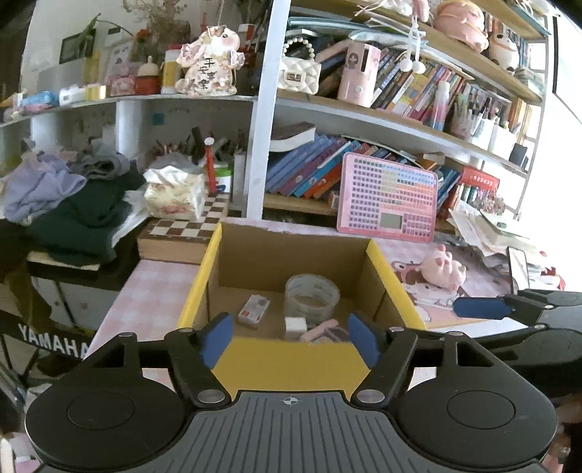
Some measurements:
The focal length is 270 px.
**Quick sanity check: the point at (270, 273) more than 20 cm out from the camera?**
yes

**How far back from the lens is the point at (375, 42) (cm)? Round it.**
54 cm

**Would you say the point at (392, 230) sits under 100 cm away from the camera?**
yes

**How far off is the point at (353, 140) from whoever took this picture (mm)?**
716 mm

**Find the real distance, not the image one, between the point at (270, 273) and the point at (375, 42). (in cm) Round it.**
65 cm

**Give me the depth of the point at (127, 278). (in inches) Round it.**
17 in

